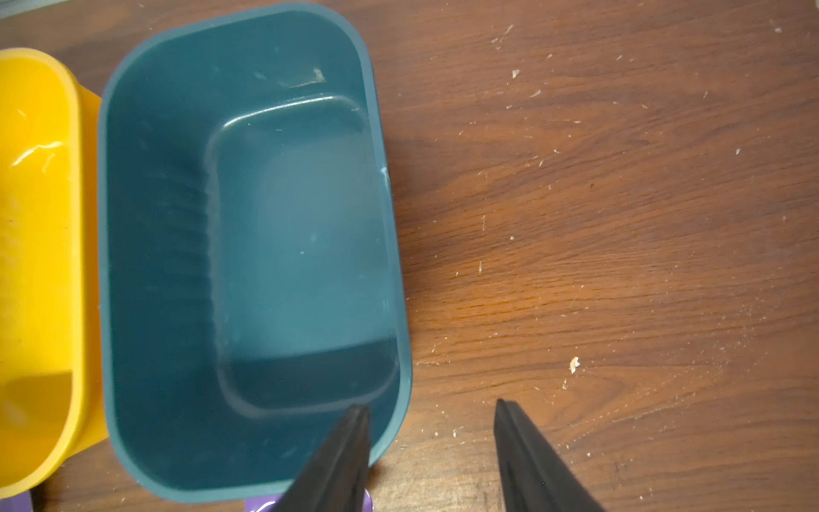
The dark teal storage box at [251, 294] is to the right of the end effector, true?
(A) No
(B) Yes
(A) No
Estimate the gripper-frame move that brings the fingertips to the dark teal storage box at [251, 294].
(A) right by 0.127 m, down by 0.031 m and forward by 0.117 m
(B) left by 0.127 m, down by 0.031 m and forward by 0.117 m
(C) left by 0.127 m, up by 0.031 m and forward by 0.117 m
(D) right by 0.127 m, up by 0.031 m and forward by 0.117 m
(B) left by 0.127 m, down by 0.031 m and forward by 0.117 m
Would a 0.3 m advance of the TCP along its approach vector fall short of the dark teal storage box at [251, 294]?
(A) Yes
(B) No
(B) No
